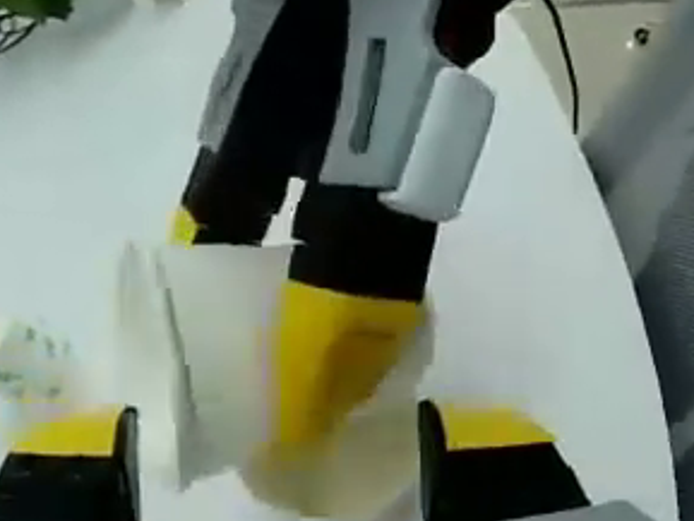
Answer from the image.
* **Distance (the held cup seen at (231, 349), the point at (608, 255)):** 29 centimeters
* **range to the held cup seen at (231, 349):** 12 centimeters
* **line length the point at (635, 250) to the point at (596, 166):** 8 centimeters
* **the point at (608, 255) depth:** 32 centimeters
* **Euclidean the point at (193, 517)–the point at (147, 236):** 23 centimeters
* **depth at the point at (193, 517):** 26 centimeters
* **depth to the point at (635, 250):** 35 centimeters
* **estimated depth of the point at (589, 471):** 25 centimeters
